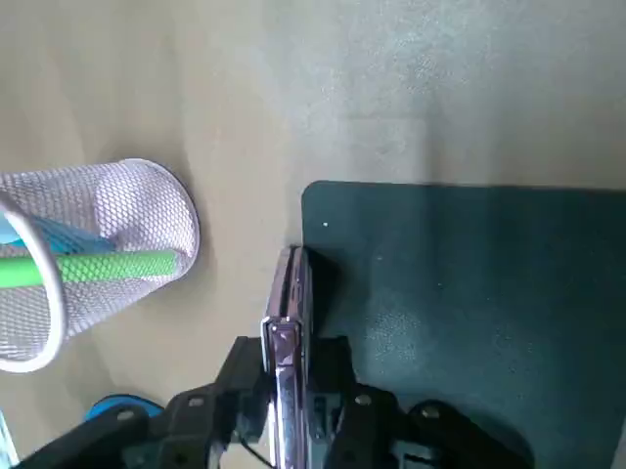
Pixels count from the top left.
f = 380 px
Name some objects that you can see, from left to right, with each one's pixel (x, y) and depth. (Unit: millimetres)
1. white mesh pen holder: [136, 203], 212 mm
2. black mouse pad: [506, 307], 184 mm

